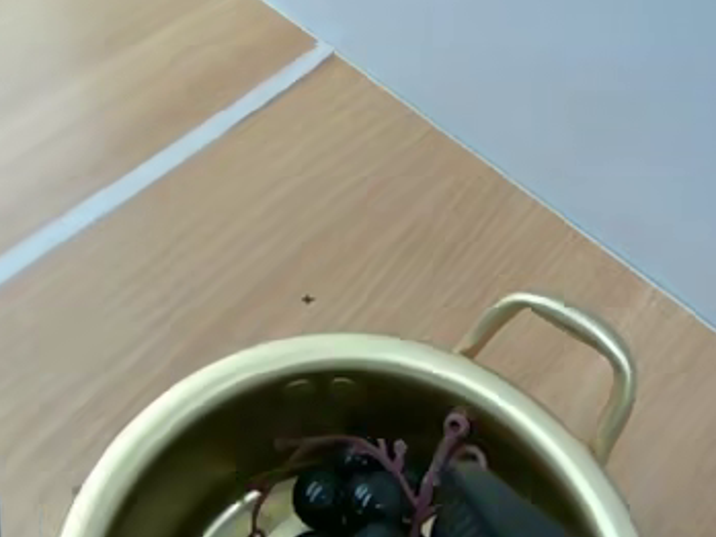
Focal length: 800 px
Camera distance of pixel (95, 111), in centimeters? Close to 39.3 centimeters.
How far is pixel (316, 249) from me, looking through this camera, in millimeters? I'd estimate 356 millimeters.
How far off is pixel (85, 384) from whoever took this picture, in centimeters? About 31.3 centimeters.
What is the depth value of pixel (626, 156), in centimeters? 32.3 centimeters from the camera.
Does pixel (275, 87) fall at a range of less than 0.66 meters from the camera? Yes
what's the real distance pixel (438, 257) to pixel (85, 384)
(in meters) It comes to 0.160 meters.
